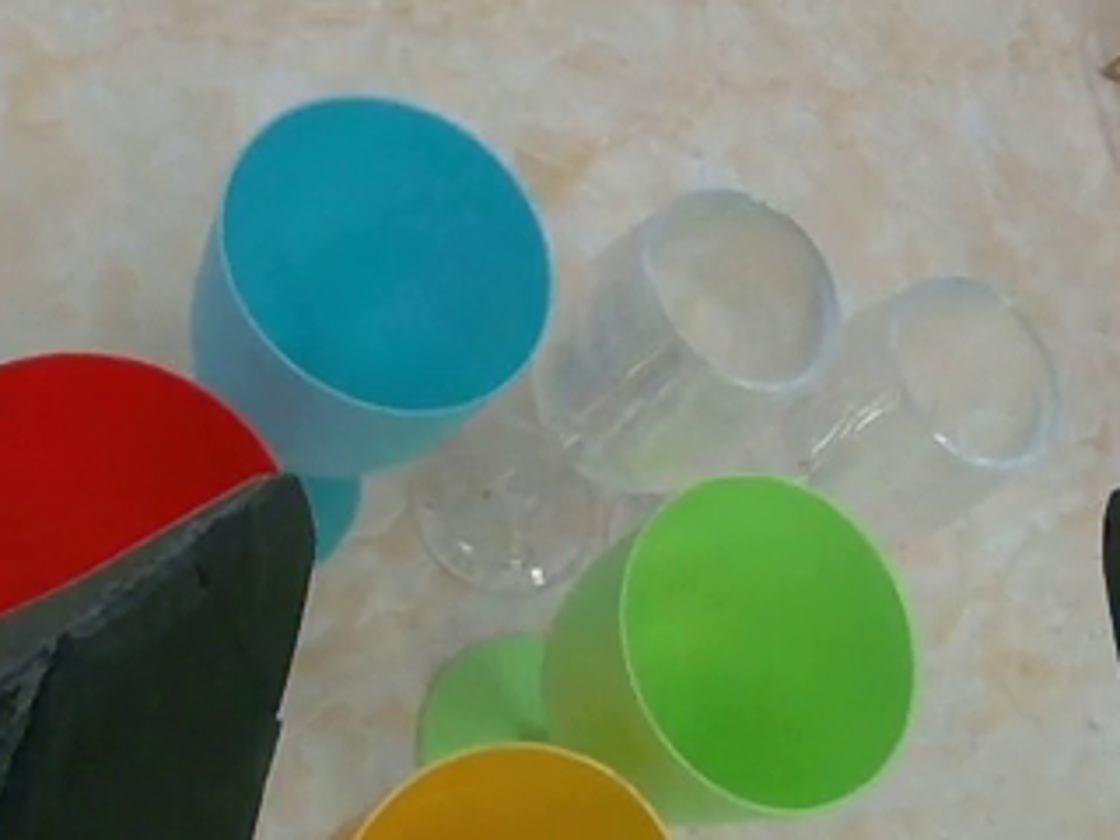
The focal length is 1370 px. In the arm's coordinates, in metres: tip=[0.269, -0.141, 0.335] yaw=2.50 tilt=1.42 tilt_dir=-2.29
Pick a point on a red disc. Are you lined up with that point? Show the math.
Red disc: at (47, 460)
Spot straight below the gripper: (363, 793)
Error right in the image ≈ -0.072 m
Error up in the image ≈ 0.067 m
Image right, in the arm's axes = (cos(yaw), sin(yaw)) = (cos(2.50), sin(2.50)) = (-0.801, 0.598)
Image up, in the arm's axes = (-sin(yaw), cos(yaw)) = (-0.598, -0.801)
Move = error right · image right + error up · image up = -0.072 · (-0.801, 0.598) + 0.067 · (-0.598, -0.801) = (0.018, -0.097) m
Target = tip + move = (0.269, -0.141) + (0.018, -0.097) = (0.287, -0.238) m
Distance to move = √(0.018² + (-0.097)²) = 0.099 m
Lined up (within 0.02 m)? 0.099 ≥ 0.02, so no
